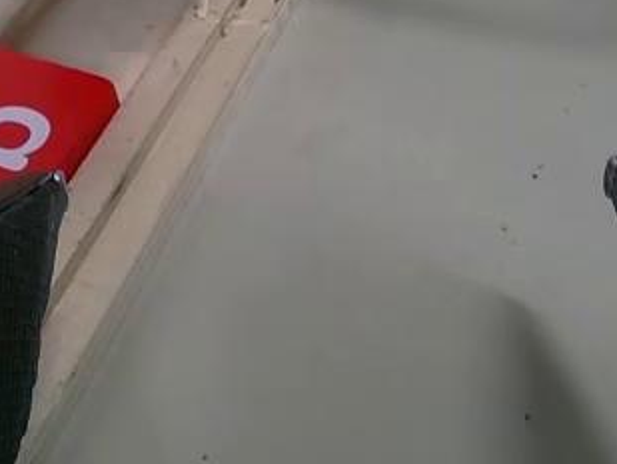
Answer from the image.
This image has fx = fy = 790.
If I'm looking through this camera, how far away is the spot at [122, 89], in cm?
Around 15.1 cm.
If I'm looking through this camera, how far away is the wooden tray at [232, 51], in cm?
Around 15.7 cm.
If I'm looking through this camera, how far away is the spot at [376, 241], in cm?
Around 13.3 cm.
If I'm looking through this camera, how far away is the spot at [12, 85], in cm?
Around 14.4 cm.
